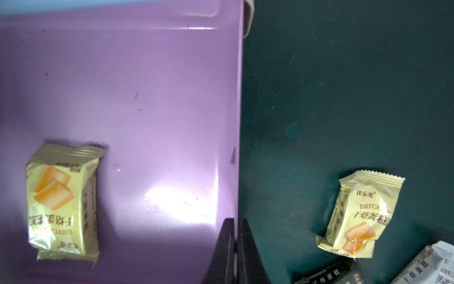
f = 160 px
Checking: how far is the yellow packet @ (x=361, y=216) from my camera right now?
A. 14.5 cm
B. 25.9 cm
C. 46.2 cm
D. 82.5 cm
A

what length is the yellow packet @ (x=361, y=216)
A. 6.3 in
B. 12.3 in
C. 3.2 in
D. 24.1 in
C

